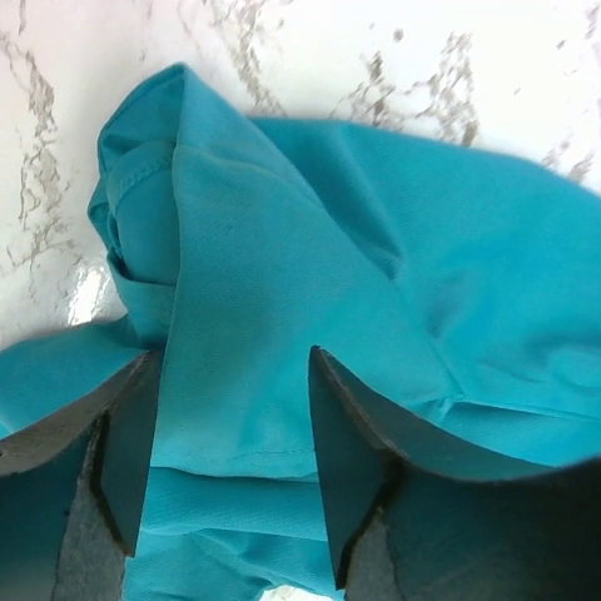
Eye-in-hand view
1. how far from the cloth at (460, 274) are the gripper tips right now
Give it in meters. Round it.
approx. 0.14 m
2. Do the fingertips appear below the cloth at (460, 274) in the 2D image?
yes
